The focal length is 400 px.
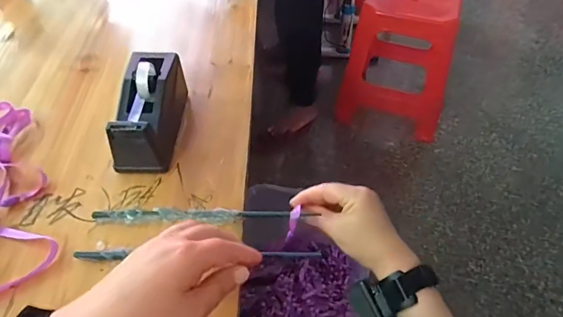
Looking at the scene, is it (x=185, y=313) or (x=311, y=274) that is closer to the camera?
(x=185, y=313)

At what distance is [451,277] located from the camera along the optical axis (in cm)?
113.7

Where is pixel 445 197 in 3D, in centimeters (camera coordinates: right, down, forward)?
(58.8, 13.9, 136.8)

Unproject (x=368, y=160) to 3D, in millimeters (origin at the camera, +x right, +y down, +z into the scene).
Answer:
(334, 8, 1488)

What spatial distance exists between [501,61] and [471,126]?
0.62 meters

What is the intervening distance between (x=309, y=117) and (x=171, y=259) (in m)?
1.24

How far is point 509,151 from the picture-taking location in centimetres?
152.7

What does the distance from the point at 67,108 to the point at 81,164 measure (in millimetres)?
115

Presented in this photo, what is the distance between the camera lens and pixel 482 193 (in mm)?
1391

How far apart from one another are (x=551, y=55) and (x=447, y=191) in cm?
137.0

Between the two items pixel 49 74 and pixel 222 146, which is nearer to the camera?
pixel 222 146

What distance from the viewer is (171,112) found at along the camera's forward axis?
0.51 metres

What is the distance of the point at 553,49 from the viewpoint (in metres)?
2.16

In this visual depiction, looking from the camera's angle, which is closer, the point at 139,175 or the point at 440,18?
the point at 139,175

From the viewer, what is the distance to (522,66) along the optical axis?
1.96 metres

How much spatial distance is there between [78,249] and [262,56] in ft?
4.41

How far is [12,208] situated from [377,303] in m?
0.40

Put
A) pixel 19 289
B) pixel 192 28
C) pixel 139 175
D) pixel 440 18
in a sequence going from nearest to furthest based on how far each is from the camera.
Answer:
1. pixel 19 289
2. pixel 139 175
3. pixel 192 28
4. pixel 440 18

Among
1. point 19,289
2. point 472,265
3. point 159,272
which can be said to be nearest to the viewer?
point 159,272

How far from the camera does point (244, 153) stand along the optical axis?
1.644ft

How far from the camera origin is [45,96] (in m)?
0.57

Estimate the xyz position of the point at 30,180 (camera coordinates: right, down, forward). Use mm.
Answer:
(-282, 26, 471)

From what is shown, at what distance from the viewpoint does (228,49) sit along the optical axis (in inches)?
25.57
